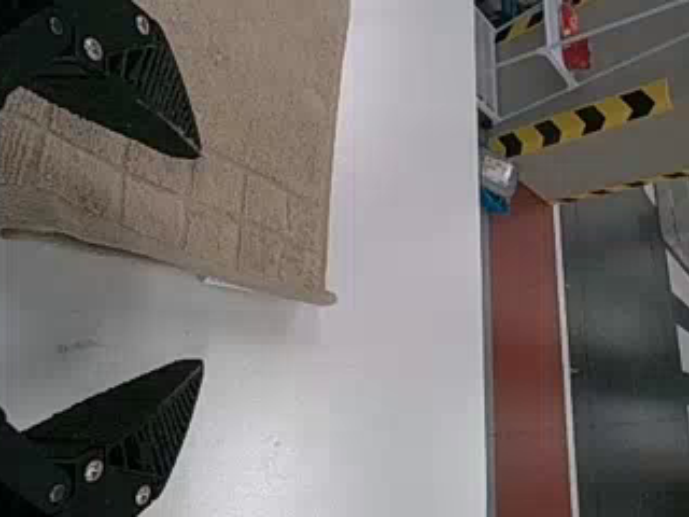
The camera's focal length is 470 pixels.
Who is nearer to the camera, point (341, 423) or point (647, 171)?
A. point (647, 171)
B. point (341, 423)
B. point (341, 423)
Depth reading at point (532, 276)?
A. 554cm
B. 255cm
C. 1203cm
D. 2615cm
B. 255cm
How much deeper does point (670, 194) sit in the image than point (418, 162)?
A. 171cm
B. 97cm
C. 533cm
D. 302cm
C. 533cm
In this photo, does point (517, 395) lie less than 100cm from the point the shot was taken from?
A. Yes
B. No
B. No
